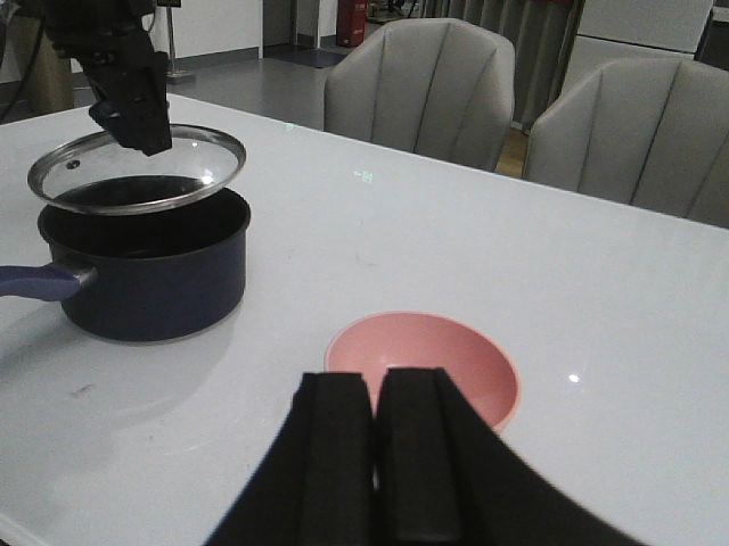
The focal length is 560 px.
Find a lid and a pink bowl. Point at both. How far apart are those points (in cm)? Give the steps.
Lid: at (74, 175), depth ≈ 47.8 cm
Pink bowl: at (381, 341), depth ≈ 44.0 cm
Gap across the image ≈ 29.1 cm
Depth gap = 47.8 − 44.0 = 3.8 cm
Distance = √(gap across the image² + depth gap²) = √(29.1² + 3.8²) = 29.3 cm
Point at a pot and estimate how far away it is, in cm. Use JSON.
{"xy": [155, 275], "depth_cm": 43.7}
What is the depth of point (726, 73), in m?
1.17
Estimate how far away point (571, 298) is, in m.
0.60
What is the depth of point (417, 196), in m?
0.81
